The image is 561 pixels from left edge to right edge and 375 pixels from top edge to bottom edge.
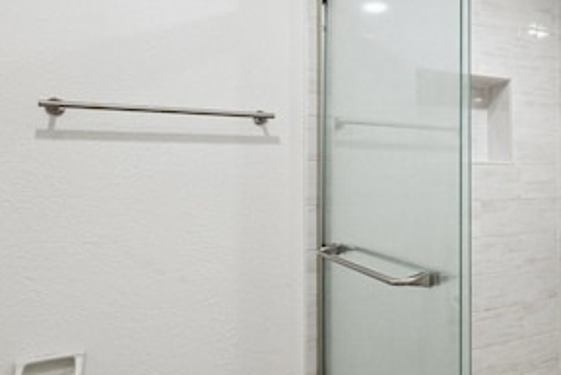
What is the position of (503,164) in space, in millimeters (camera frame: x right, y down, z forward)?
(988, -102, 1885)

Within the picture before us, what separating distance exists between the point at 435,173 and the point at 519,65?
134 centimetres

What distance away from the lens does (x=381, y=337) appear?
1217 mm

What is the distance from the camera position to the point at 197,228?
65.1 inches

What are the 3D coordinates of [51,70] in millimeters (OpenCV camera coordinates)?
(-618, -340, 1557)

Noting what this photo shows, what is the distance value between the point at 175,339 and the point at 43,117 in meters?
0.77

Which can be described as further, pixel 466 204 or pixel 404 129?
pixel 404 129

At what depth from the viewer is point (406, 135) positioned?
1.08 metres

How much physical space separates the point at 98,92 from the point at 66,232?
16.6 inches

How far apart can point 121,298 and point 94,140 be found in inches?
19.0

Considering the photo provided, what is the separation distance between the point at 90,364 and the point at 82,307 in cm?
17

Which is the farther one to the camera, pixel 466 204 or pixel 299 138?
pixel 299 138

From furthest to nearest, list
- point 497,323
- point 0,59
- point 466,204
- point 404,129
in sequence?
1. point 497,323
2. point 0,59
3. point 404,129
4. point 466,204

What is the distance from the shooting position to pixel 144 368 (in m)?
1.62

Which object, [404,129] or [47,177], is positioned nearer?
[404,129]

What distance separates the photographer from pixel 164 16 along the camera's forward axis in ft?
5.31

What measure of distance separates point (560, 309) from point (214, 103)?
175 cm

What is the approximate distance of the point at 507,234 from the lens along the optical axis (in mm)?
1898

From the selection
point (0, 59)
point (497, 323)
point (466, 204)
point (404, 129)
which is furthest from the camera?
point (497, 323)

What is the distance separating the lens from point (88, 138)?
1.58 m

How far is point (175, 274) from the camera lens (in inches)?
64.5

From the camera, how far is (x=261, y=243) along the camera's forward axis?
171 centimetres

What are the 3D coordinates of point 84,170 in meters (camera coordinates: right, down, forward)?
(-0.54, -0.05, 1.58)
